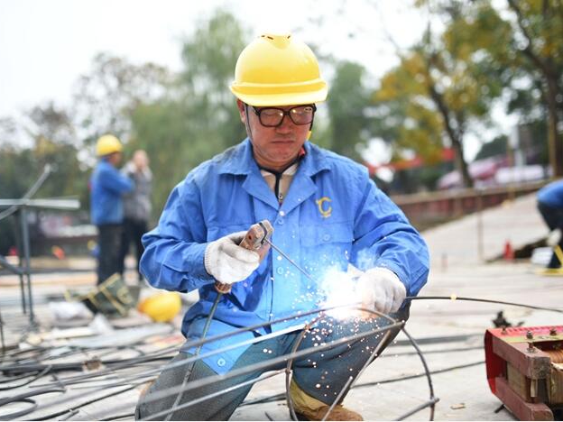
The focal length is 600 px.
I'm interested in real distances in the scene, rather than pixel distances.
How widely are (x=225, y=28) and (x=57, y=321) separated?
77.0 ft

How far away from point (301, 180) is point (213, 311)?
65 centimetres

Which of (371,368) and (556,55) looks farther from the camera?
(556,55)

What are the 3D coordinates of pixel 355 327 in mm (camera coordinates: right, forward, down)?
(288, 2368, 458)

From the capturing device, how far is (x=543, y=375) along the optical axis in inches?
82.6

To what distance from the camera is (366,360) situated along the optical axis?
2.38 m

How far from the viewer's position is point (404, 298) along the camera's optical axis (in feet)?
7.21

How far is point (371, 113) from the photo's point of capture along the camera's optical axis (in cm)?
4655

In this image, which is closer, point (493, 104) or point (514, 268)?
point (514, 268)

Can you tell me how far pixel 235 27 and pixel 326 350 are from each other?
86.8ft

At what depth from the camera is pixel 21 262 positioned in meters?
6.03

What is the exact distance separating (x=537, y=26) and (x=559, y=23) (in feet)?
2.04

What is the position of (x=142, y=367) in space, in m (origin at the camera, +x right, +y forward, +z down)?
(-0.83, 3.57, 0.93)

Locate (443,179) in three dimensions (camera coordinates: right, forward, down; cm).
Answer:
(1129, 4221, -217)

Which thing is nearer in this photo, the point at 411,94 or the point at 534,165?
the point at 411,94

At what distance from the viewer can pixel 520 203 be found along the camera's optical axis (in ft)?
59.0

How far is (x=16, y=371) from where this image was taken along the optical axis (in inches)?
138

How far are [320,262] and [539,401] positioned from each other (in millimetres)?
939

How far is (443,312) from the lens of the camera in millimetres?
5370

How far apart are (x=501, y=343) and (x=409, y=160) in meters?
36.2

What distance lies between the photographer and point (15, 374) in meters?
3.52

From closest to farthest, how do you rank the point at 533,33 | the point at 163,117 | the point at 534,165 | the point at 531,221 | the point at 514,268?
the point at 514,268 → the point at 531,221 → the point at 533,33 → the point at 163,117 → the point at 534,165

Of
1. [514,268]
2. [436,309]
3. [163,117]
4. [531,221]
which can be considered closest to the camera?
[436,309]
